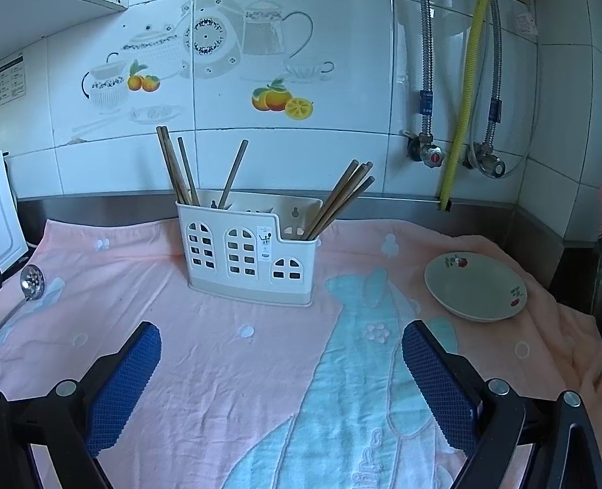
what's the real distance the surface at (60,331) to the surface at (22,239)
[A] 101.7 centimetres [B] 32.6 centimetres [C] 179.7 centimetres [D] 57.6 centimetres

B

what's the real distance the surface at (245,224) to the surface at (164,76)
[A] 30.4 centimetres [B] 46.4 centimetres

A

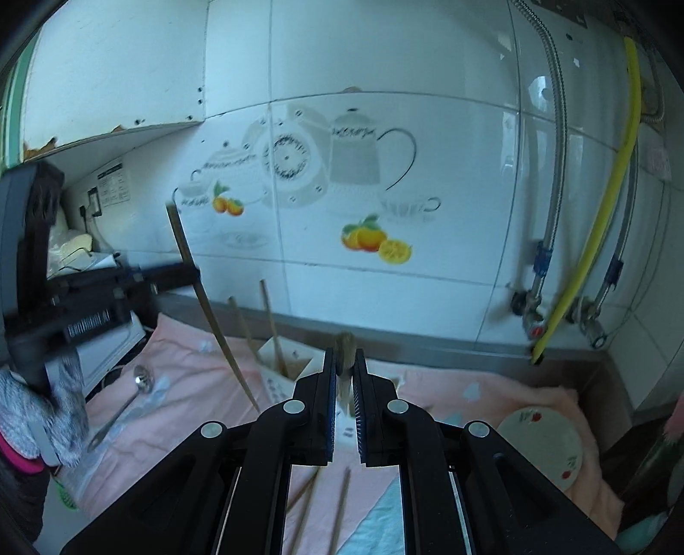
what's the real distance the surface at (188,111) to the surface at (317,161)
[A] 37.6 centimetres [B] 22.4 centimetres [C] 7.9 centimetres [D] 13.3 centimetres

B

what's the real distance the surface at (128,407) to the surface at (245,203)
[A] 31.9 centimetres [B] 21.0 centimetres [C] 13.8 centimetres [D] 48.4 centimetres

D

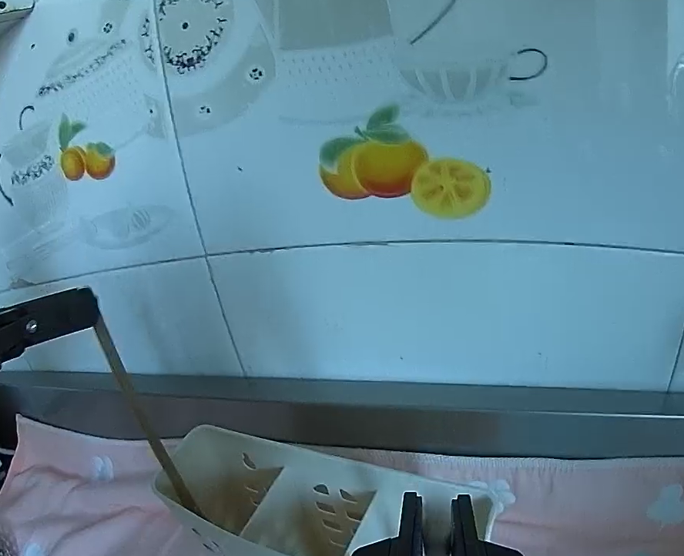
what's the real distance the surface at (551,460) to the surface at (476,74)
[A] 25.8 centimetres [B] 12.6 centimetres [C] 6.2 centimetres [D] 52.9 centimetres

A

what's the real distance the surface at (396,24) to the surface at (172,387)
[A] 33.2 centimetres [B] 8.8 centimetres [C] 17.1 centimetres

A

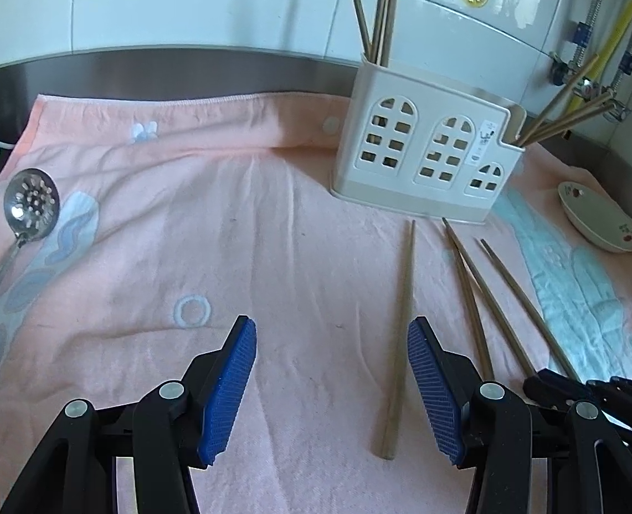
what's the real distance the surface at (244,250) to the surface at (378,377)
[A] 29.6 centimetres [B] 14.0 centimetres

B

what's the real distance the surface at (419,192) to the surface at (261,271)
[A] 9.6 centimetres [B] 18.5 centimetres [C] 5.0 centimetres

B

